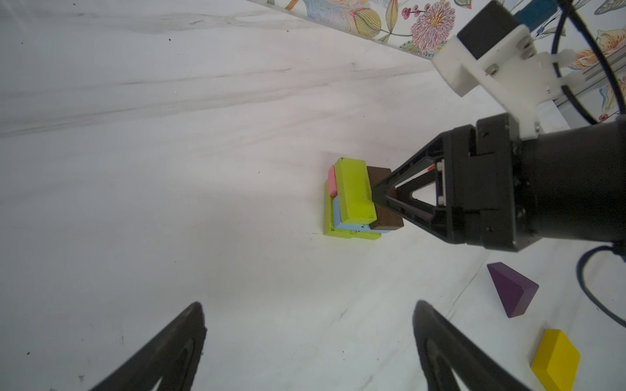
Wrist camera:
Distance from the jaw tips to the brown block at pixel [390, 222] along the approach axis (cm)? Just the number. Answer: 11.0
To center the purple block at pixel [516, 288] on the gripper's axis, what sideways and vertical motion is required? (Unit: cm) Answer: right 24.1; down 12.1
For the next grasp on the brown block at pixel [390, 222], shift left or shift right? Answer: right
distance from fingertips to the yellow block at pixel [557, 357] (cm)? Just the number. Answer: 33.6
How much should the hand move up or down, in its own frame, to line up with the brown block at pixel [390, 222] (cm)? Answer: down 3.0
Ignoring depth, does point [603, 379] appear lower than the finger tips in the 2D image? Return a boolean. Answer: true
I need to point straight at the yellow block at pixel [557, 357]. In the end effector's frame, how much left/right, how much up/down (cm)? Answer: right 27.6; down 17.7
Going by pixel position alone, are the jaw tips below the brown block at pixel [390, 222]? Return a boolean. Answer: true
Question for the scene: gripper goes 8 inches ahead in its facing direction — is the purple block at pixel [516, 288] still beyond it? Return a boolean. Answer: false
